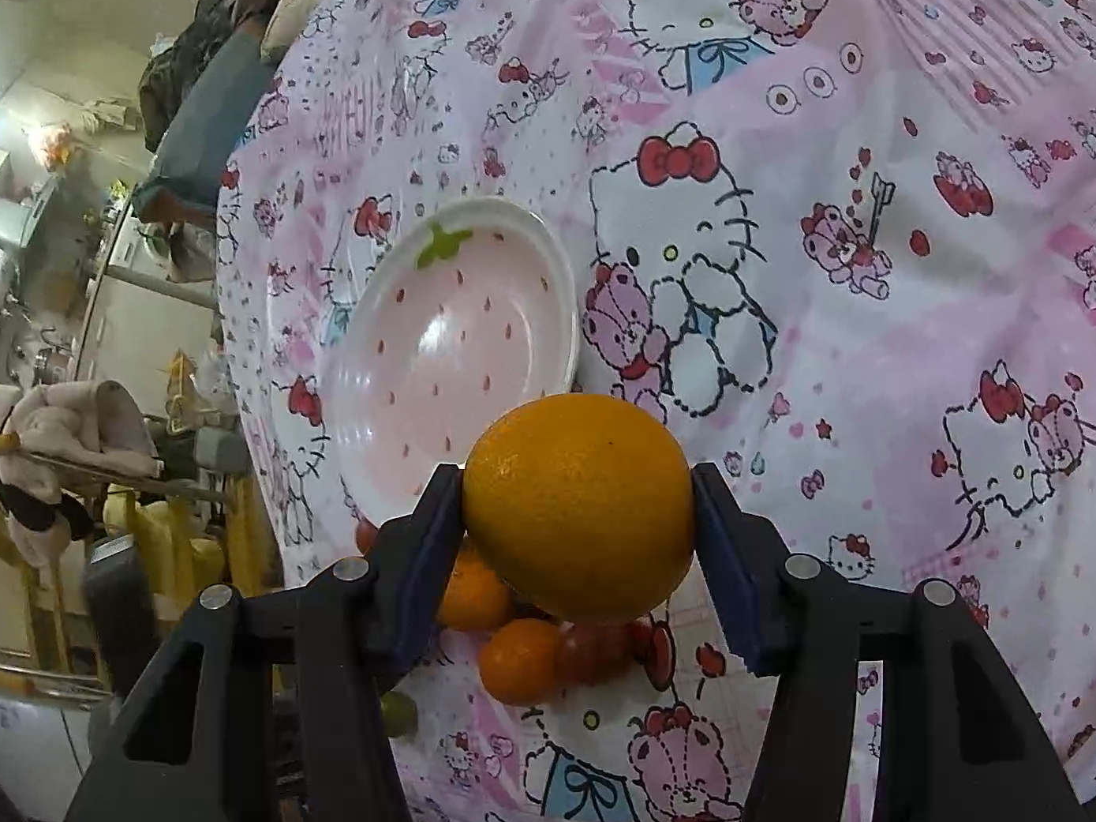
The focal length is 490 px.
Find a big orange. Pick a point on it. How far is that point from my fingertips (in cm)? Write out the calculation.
Where the fingertips would meet: pixel (580, 486), depth: about 12.9 cm
Big orange: pixel (576, 486), depth: about 9.7 cm
Ahead = object depth - fingertip depth = 9.7 - 12.9 = -3.2 cm
Right of the fingertips: about -0.1 cm
Down from the fingertips: about -0.9 cm
Total distance = sqrt(ahead^2 + right^2 + down^2) = sqrt((-3.2)^2 + (-0.1)^2 + (-0.9)^2) = 3.3 cm
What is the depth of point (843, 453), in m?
0.15
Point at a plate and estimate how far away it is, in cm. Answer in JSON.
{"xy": [461, 329], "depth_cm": 29.3}
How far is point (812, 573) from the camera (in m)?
0.07
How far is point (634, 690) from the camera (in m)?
0.17
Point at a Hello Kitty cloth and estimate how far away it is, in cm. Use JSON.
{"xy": [865, 129], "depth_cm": 16.6}
